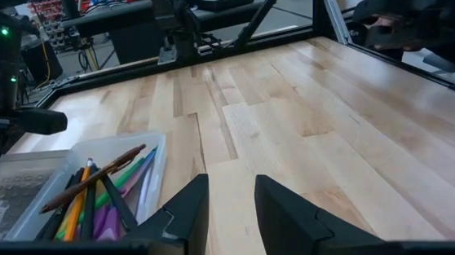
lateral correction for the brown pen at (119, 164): left
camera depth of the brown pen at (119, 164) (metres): 0.33
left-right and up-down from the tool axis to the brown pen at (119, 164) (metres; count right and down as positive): -0.12, 0.09
